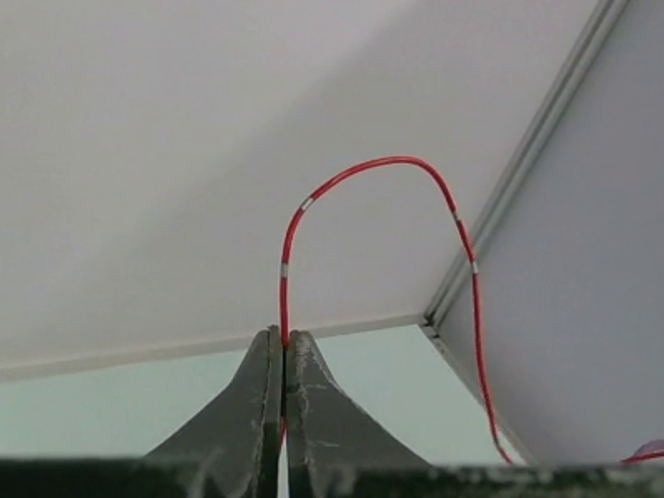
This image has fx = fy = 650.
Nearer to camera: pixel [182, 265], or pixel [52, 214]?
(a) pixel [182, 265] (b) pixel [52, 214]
(b)
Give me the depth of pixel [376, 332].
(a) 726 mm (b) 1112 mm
(b)
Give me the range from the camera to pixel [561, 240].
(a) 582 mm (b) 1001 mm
(b)
